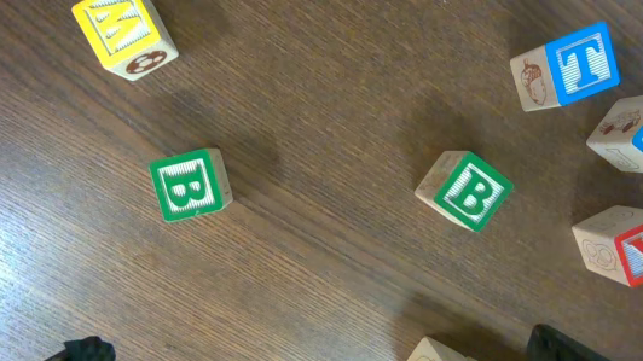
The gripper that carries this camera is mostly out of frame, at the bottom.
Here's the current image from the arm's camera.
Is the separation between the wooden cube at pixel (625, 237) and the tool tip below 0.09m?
No

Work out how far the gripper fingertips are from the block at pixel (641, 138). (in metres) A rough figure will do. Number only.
0.20

